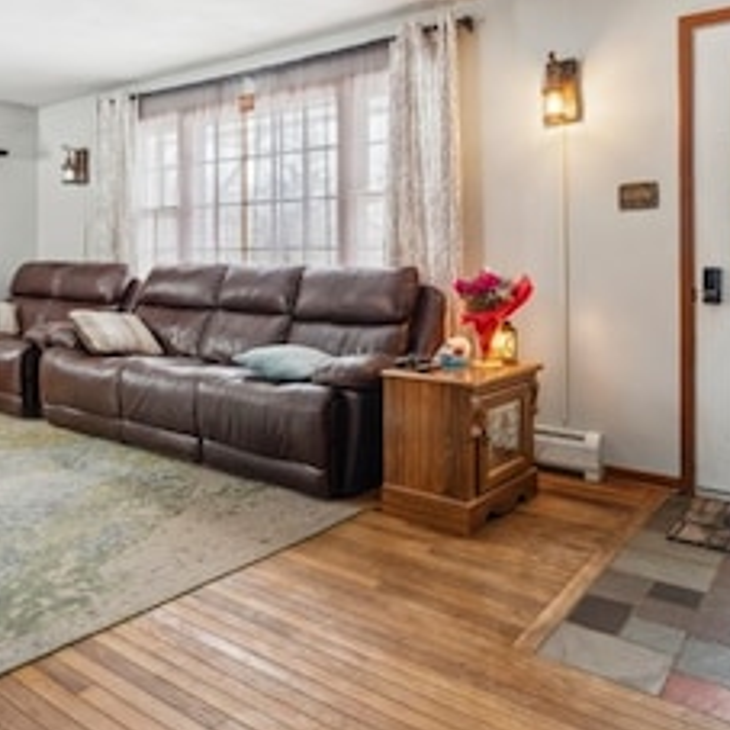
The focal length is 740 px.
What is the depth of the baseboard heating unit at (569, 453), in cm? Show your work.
Endpoints: (534, 453), (602, 453)
Real span ≈ 32.6 cm
Apparent span = 602 - 534 = 68 px
Depth = focal length * real span / apparent span = 740 * 32.6 / 68 = 354.8 cm
